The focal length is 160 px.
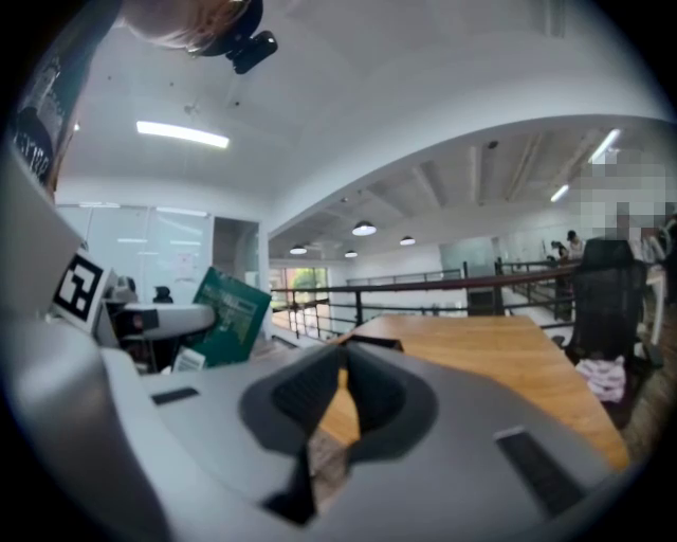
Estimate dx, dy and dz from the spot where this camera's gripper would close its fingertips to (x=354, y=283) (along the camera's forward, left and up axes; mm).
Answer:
(7948, -578, -873)

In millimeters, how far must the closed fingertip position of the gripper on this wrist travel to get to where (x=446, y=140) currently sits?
1655

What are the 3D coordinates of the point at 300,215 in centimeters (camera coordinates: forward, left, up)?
(241.0, 67.6, 78.4)

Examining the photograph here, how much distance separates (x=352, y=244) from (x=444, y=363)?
787.3 cm

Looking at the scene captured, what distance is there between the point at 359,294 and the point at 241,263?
277.8 centimetres

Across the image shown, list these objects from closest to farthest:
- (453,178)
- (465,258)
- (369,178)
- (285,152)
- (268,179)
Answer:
(369,178)
(285,152)
(268,179)
(453,178)
(465,258)

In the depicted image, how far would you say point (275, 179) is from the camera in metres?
3.141

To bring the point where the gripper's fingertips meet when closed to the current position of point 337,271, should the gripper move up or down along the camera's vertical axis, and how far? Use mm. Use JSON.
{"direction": "down", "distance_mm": 268}

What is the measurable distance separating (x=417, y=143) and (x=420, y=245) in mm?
5713

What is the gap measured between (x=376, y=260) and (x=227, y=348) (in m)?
7.510

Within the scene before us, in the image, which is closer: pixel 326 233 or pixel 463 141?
pixel 463 141

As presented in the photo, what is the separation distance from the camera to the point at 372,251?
7574 mm

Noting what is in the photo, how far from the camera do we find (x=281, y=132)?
2.278 meters

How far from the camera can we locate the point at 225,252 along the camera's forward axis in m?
2.845

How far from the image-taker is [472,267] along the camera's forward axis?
17.351ft

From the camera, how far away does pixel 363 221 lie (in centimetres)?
355.4

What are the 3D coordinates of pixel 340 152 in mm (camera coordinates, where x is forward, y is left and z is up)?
(1831, 48, 1463)

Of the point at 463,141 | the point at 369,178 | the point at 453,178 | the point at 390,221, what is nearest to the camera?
the point at 463,141

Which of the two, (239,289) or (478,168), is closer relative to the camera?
(239,289)

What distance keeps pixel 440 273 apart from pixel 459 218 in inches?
91.47

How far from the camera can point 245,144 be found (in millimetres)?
2263

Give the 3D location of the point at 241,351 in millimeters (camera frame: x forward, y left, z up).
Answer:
(175, 135, -115)

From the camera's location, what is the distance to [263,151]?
2565mm

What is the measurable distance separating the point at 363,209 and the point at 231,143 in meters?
4.420

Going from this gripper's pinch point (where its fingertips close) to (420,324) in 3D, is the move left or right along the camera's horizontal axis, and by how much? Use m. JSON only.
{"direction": "right", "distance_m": 0.472}

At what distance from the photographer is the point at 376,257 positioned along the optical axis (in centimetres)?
747.5

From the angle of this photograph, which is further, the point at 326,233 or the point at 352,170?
the point at 326,233
